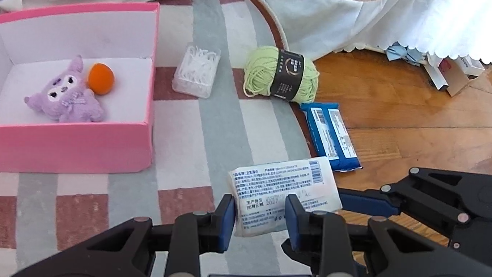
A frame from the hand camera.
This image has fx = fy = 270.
If the robot picked up the pink box @ [30, 139], which way would it have to carry it in the image to reach the green yarn ball, down or up?

up

Left or right: which way does the pink box @ [30, 139] travel to reach the blue wipes packet in this shot?

right

Using the blue wipes packet as the anchor, say whether the purple plush is right or left of it in the image.

left

In relation to the purple plush, is the green yarn ball right or left in the image?

right

From the camera's viewpoint, does the purple plush sit closer or farther than the blue wipes packet?

closer

